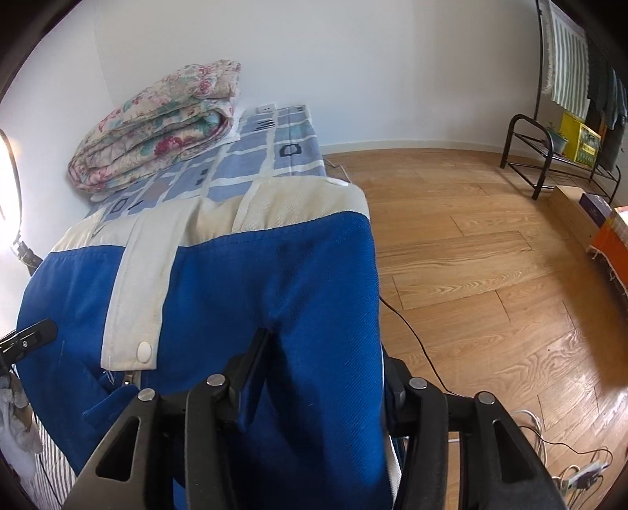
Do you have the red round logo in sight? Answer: no
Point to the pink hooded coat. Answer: I don't see any pink hooded coat in this image.
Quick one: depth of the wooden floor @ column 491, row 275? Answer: around 58.9 centimeters
